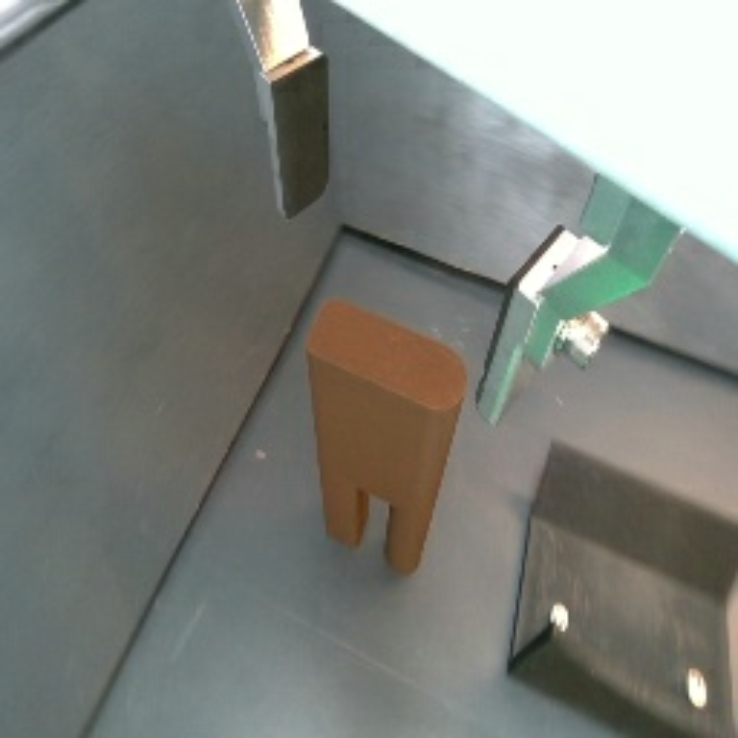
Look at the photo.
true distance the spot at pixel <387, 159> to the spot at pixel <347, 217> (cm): 5.3
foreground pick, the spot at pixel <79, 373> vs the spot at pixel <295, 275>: spot at pixel <79, 373>
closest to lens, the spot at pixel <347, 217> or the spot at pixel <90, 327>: spot at pixel <90, 327>
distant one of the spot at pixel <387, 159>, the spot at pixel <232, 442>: spot at pixel <387, 159>
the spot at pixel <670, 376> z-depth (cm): 35.8
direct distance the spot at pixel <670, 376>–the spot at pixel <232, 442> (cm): 34.4
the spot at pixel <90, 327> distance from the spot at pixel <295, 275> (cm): 15.9
